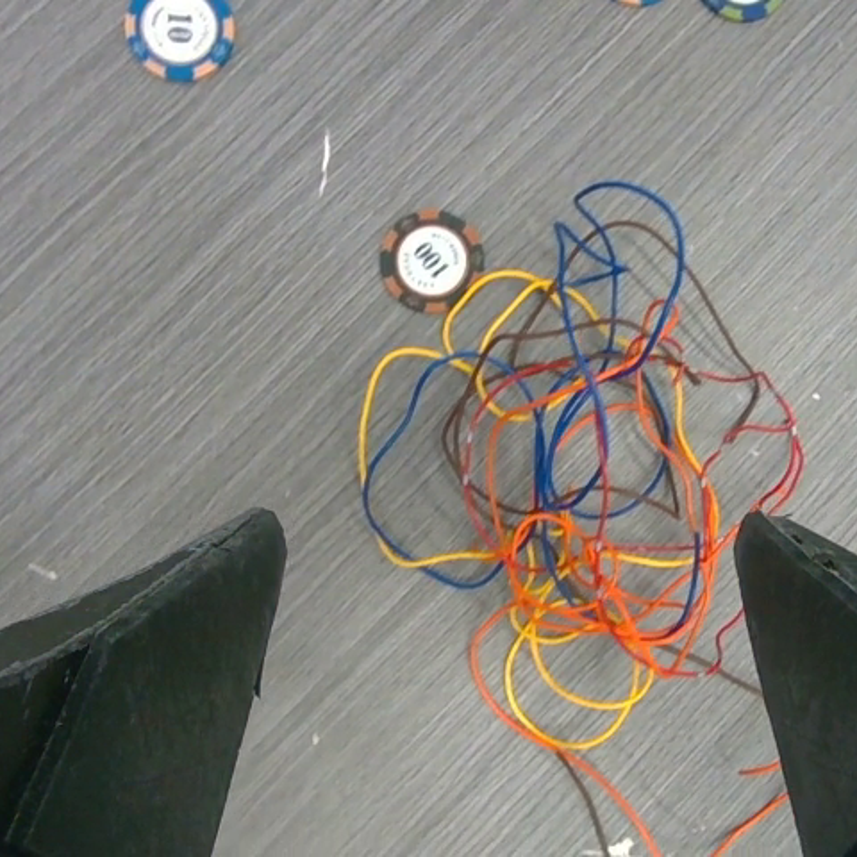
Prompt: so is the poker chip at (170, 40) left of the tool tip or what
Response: yes

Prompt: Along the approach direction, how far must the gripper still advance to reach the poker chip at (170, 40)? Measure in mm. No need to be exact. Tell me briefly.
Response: Looks like 218 millimeters.

